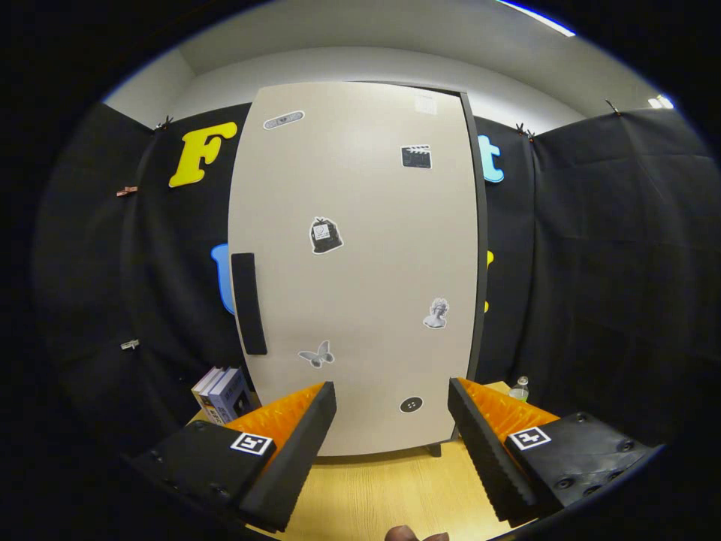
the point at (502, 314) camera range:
81.6 centimeters
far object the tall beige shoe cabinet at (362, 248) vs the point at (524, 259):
The point at (524, 259)
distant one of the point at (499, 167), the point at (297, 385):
The point at (499, 167)
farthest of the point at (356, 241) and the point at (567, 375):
The point at (567, 375)
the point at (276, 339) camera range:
26.5 centimeters
